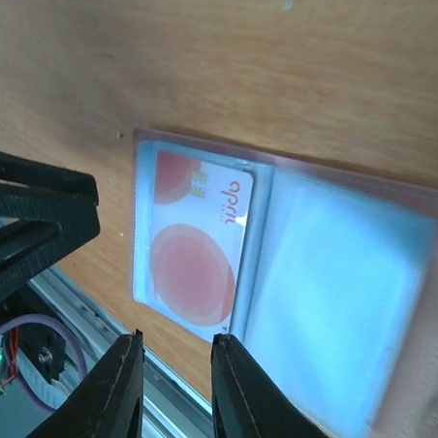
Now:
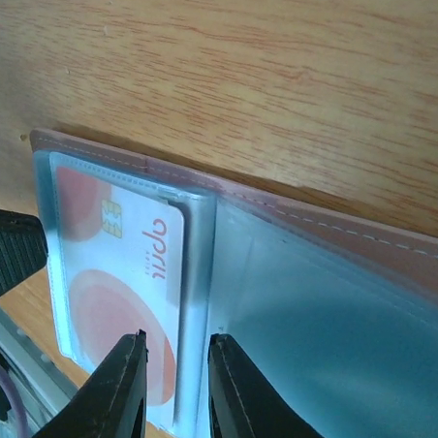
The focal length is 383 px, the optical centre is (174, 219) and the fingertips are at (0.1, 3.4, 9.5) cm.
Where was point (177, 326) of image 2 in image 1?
[239, 257]
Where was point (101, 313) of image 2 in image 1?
[178, 257]
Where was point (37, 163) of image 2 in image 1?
[140, 150]
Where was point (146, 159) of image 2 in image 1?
[224, 145]
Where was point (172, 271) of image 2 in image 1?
[240, 217]
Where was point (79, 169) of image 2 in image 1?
[177, 151]
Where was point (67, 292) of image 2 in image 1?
[150, 245]
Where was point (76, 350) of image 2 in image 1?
[149, 293]
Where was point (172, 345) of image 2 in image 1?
[234, 271]
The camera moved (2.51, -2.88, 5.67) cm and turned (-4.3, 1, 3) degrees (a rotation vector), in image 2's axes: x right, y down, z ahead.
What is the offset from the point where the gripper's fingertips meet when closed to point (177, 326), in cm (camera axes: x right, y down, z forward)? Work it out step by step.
Same point in image 1: (239, 257)
Lens distortion: small
Corrected for the turn = (239, 257) rotated by (4.3, -1, -3) degrees = (233, 225)
Parallax in y = 225 - 326 = -101 px
Pixels from centre = 225 - 219 = 6 px
Depth = (focal length · move down - pixels from centre · move ahead) / parallax = (383 · (-2.88) - 6 · 5.67) / (-101) = (-1103.04 - 34.02) / (-101) = -1137.06 / (-101) = 11.3 cm
Right of the camera = (x - centre x) · depth / focal length = (177 - 174) · 11.3 / 383 = 0.1 cm
Down from the camera = (y - centre y) · depth / focal length = (326 - 219) · 11.3 / 383 = 3.2 cm
From the fingertips = (right, down, depth) - fingertips = (0.1, 3.2, 11.3) - (0.1, 3.4, 9.5) = (0.0, -0.2, 1.8) cm
Is that point where the fingertips would close? no
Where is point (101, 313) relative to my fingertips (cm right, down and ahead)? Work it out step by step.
Same point in image 1: (178, 257)
Lens distortion: small
Corrected for the turn = (178, 257) rotated by (4.3, -1, -3) degrees = (173, 228)
Parallax in y = 228 - 313 = -85 px
Pixels from centre = 228 - 219 = 9 px
Depth = (focal length · move down - pixels from centre · move ahead) / parallax = (383 · (-2.88) - 9 · 5.67) / (-85) = (-1103.04 - 51.03) / (-85) = -1154.07 / (-85) = 13.6 cm
Right of the camera = (x - centre x) · depth / focal length = (101 - 174) · 13.6 / 383 = -2.6 cm
Down from the camera = (y - centre y) · depth / focal length = (313 - 219) · 13.6 / 383 = 3.3 cm
From the fingertips = (right, down, depth) - fingertips = (-2.6, 3.3, 13.6) - (0.1, 3.4, 9.5) = (-2.7, -0.1, 4.1) cm
Is that point where the fingertips would close? no
